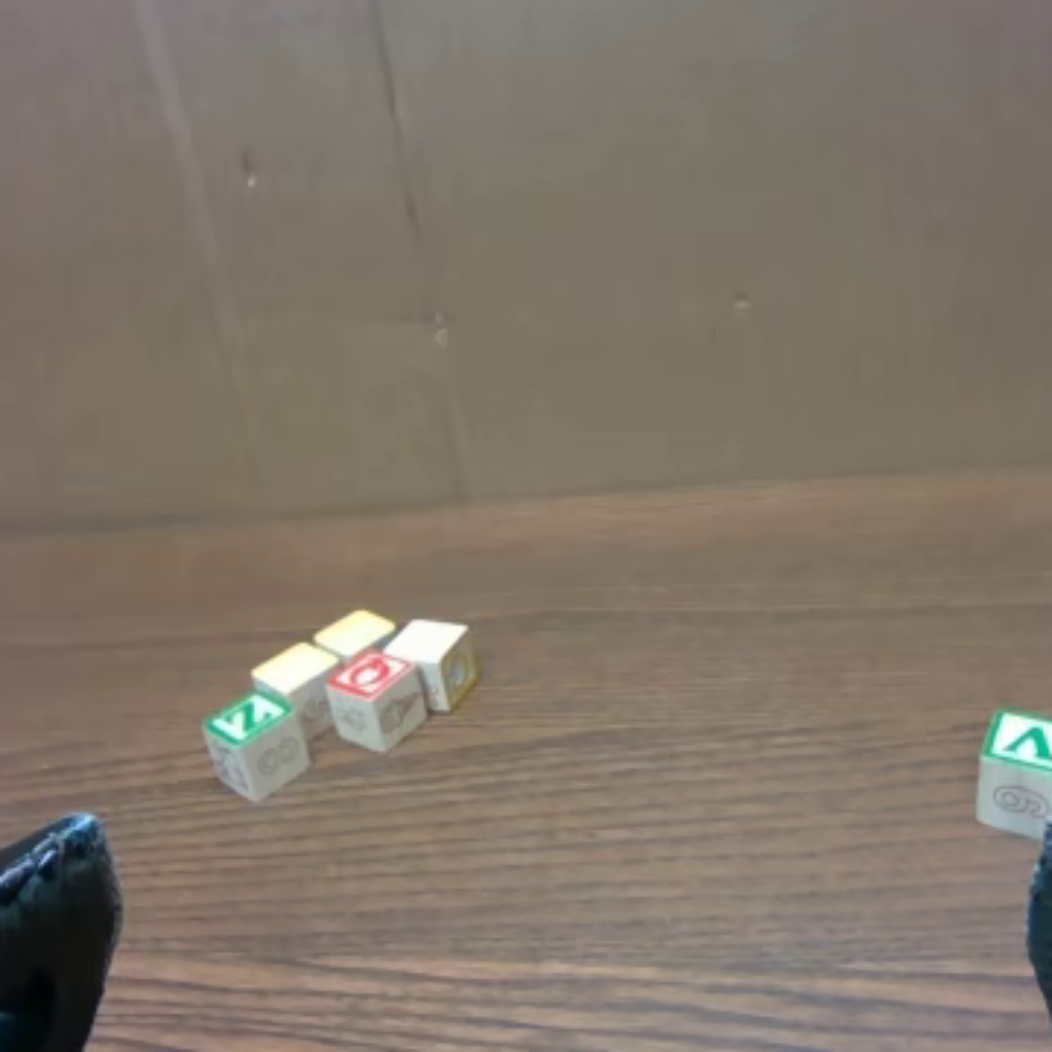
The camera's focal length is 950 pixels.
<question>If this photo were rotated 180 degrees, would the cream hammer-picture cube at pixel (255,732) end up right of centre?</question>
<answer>yes</answer>
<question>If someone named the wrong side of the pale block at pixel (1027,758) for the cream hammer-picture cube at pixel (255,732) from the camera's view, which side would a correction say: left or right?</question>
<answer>left</answer>
